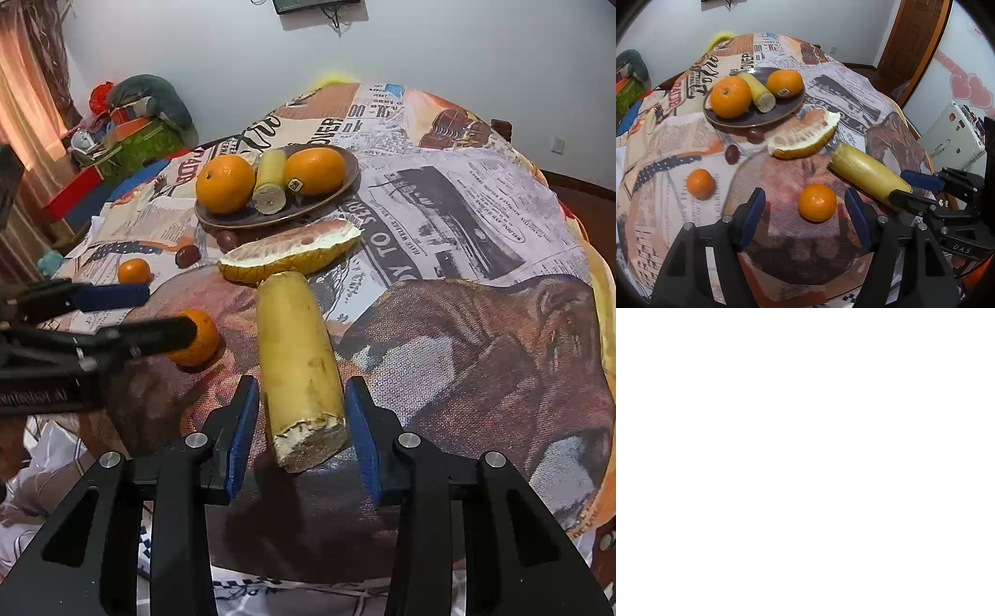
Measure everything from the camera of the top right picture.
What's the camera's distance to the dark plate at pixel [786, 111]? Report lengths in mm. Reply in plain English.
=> That's 217 millimetres.
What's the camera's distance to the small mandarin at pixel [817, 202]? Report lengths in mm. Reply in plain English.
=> That's 119 millimetres.
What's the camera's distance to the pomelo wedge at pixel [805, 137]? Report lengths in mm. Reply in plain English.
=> That's 179 millimetres.
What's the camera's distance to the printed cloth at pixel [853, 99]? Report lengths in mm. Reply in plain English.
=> That's 288 millimetres.
